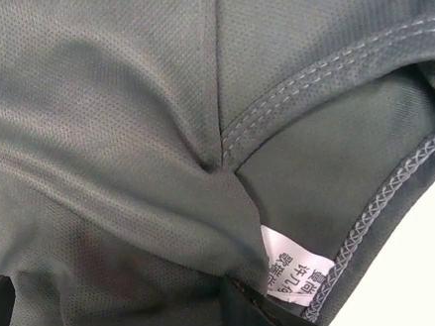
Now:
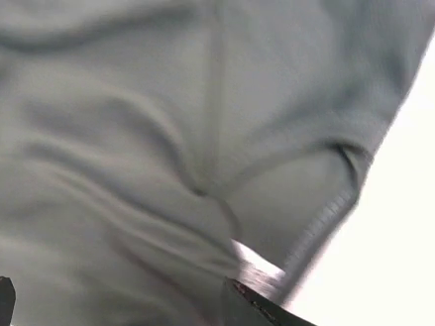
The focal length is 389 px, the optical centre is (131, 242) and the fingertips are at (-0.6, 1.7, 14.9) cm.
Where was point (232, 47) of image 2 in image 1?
out of view
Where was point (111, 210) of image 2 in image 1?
[86, 201]
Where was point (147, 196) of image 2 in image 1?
[135, 179]
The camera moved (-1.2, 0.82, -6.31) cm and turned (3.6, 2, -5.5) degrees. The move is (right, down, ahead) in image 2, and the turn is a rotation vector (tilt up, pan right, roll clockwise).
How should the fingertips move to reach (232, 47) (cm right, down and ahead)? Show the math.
Match in image 1: out of view, so can't triangulate
Estimated depth ≈ 18.5 cm
Right of the camera = (x − centre x) × depth / focal length = (232 − 131) × 18.5 / 389 = 4.8 cm
Down from the camera = (y − centre y) × depth / focal length = (47 − 242) × 18.5 / 389 = -9.3 cm
From the fingertips = (right, down, depth) − fingertips = (4.8, -9.3, 18.5) − (-0.6, 1.7, 14.9) = (5.4, -11.0, 3.6) cm
Would the fingertips close on that exact spot? no
